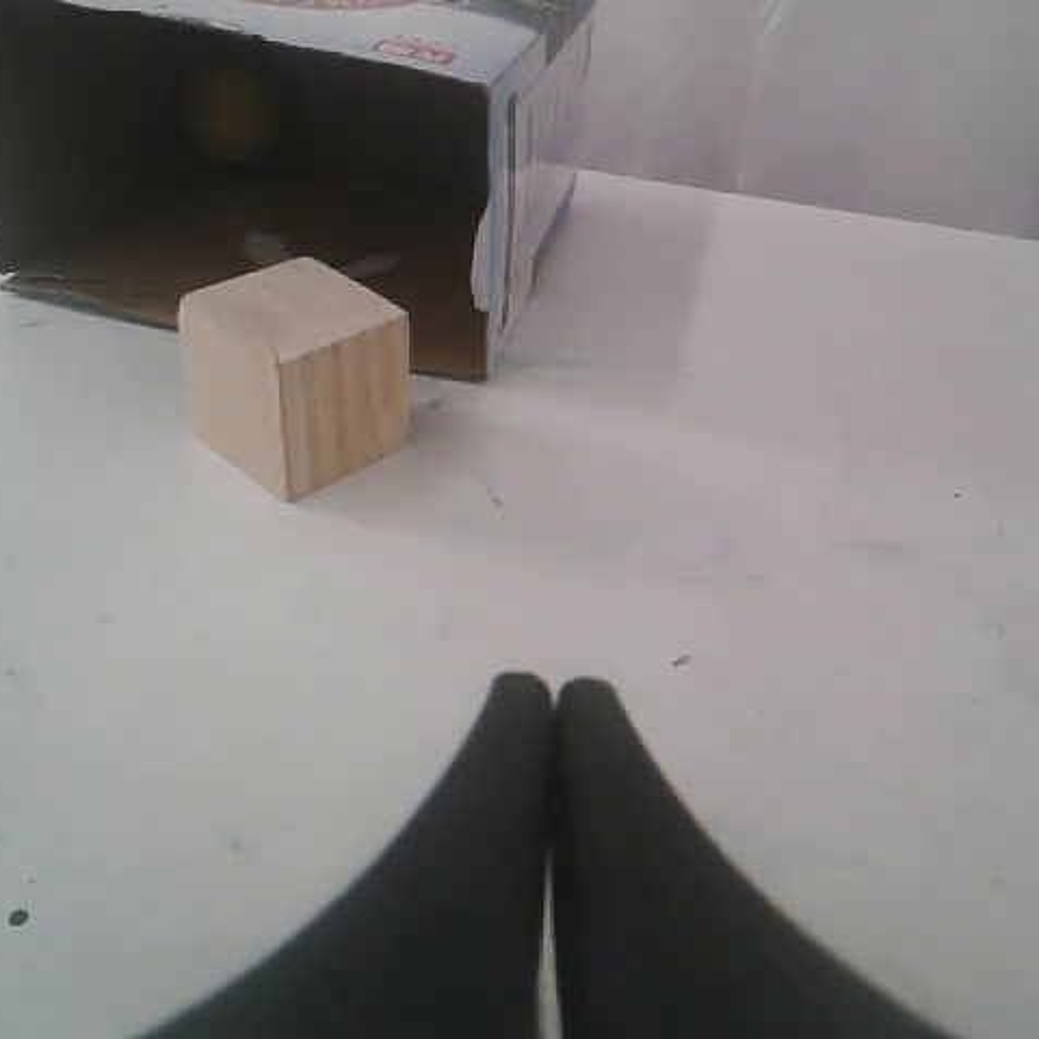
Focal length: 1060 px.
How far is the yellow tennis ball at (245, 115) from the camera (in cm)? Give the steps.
True span ~ 5.8 cm
Opposite edges: (182, 115), (280, 115)
Apparent span = 280 - 182 = 98 px
Distance from the camera = focal length * true span / apparent span = 1060 * 5.8 / 98 = 62.7 cm
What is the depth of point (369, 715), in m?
0.319
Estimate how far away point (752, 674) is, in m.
0.346
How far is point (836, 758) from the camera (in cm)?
32.2
